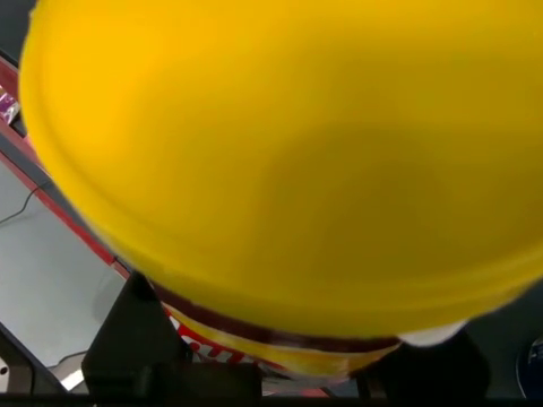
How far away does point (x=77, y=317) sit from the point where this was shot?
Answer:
1.17m
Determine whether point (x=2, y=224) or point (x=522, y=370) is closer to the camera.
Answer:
point (x=522, y=370)
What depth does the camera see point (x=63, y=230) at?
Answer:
1.29m
